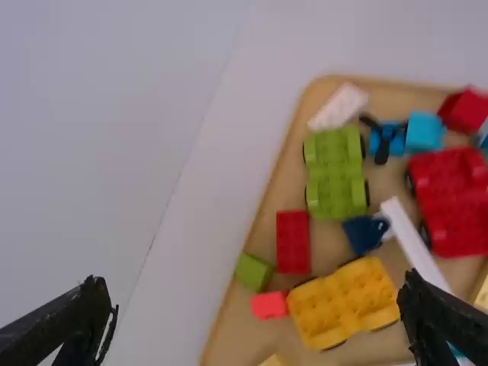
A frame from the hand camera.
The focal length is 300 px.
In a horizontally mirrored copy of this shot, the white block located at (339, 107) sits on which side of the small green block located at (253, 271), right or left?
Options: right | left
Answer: left
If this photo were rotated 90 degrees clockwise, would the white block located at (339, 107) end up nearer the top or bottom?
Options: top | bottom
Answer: bottom
